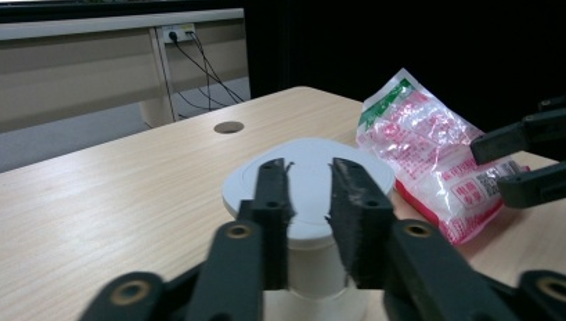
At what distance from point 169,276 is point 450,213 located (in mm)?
245

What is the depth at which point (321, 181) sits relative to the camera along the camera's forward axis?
15.2 centimetres

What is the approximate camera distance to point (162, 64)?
61.46 inches

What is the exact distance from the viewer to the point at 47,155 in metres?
1.758

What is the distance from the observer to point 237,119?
52.5 centimetres

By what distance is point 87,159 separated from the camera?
410mm

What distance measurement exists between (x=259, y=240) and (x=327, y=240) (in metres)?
0.053

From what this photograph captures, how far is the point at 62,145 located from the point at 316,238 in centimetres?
223.1

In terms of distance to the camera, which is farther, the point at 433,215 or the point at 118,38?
the point at 118,38

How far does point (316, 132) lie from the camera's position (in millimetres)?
476

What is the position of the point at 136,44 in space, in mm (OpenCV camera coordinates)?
(-713, -562, 1461)

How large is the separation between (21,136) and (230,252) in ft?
8.424

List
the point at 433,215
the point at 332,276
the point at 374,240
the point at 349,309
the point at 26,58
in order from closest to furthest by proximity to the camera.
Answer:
the point at 374,240 → the point at 332,276 → the point at 349,309 → the point at 433,215 → the point at 26,58

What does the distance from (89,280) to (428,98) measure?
1.277 ft

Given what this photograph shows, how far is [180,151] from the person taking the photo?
16.82 inches

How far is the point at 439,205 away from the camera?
27.0 cm

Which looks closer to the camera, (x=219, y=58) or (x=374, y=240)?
(x=374, y=240)

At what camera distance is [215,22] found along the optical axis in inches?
63.15

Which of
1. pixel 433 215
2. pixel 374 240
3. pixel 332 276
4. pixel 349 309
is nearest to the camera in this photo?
pixel 374 240

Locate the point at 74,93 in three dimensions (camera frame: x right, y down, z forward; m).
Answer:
(-0.988, -0.318, 1.419)

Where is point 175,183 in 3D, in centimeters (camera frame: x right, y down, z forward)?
(-12.8, 2.7, 35.7)

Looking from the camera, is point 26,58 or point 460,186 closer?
point 460,186

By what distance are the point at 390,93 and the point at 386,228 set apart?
0.346 metres
